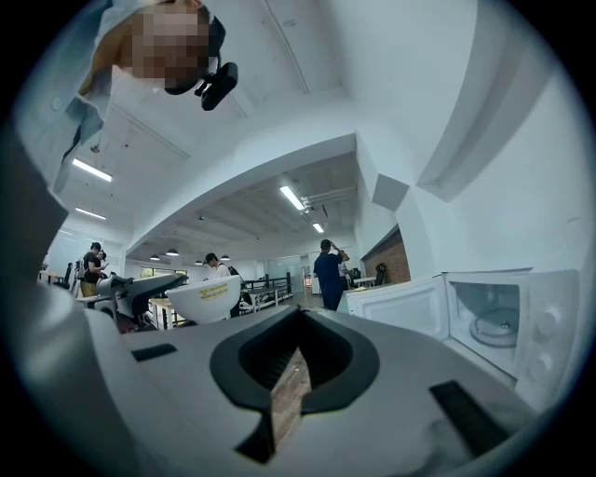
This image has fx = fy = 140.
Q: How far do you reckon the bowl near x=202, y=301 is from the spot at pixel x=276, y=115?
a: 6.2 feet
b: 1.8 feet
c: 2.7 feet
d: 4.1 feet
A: a
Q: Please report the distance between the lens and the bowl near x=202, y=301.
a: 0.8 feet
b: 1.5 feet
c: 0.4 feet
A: c
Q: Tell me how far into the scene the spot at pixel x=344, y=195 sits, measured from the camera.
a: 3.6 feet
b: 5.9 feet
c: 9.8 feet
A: c
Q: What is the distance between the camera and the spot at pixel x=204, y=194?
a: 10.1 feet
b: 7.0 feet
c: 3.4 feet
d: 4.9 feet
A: d
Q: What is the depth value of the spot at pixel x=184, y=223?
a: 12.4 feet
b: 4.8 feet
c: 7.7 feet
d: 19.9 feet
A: a
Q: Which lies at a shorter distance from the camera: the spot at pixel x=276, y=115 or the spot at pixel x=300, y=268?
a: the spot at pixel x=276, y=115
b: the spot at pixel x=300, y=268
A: a
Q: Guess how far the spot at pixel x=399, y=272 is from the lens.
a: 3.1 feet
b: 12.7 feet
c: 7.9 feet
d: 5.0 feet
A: d
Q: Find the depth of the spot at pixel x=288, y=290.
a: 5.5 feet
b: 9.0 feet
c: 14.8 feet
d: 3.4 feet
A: c
